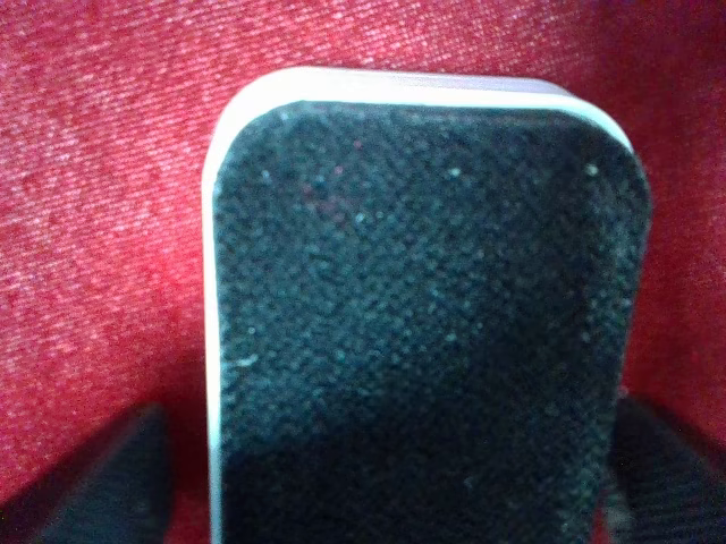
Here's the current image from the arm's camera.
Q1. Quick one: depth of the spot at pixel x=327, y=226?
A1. 8.5 centimetres

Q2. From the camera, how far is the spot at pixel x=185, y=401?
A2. 12.1 centimetres

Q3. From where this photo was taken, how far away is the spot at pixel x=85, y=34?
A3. 10.3 centimetres

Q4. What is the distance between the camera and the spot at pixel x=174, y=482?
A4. 10.8 centimetres

